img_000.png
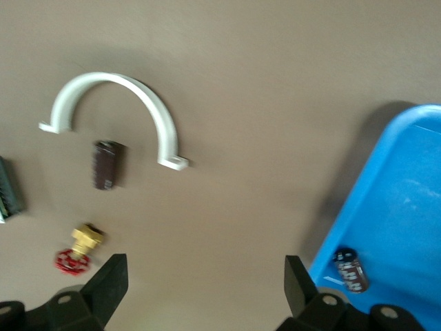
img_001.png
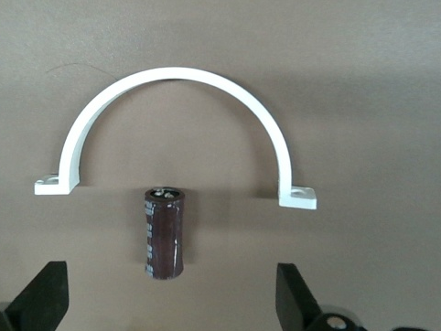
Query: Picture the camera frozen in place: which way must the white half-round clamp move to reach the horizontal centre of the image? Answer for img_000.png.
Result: right
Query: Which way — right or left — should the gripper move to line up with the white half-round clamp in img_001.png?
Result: left
